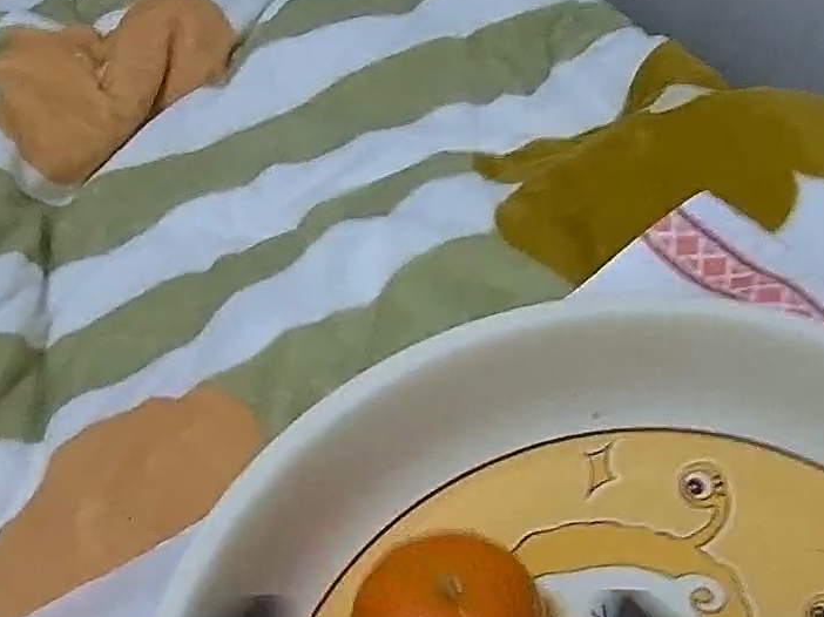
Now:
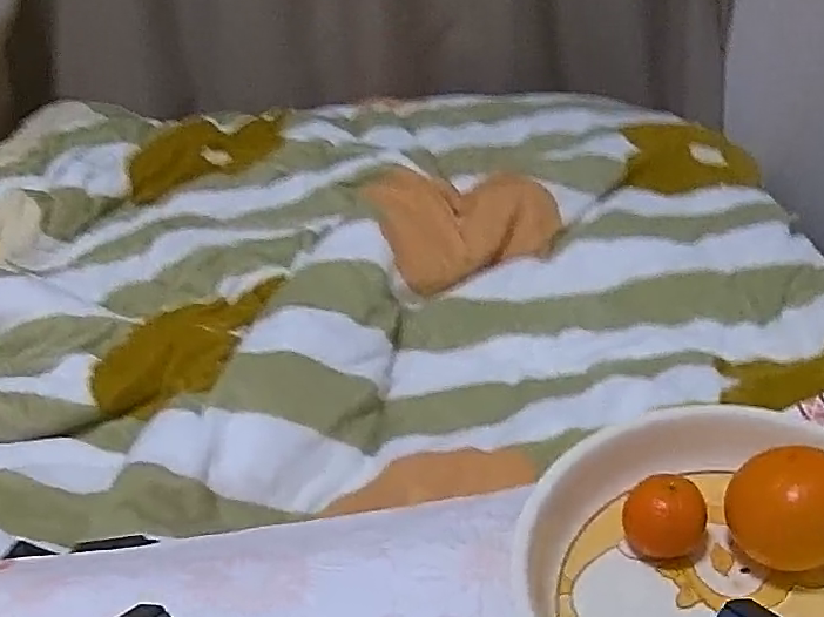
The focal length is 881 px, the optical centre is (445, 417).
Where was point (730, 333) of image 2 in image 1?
[487, 114]
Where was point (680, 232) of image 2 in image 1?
[391, 2]
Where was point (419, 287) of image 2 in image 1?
[64, 174]
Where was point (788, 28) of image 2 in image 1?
out of view
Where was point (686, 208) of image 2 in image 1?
out of view
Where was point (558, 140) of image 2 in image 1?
out of view
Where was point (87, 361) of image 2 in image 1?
out of view
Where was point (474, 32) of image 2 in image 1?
out of view
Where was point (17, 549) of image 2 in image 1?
out of view
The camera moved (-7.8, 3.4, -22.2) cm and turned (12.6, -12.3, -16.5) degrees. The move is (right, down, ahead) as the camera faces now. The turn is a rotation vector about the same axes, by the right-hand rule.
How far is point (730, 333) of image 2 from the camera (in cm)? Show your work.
Match in image 1: (487, 114)
Lens distortion: too large to triangulate
Depth ≈ 80.6 cm
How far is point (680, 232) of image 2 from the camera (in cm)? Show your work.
Match in image 1: (391, 2)
Lens distortion: too large to triangulate
Depth ≈ 93.3 cm
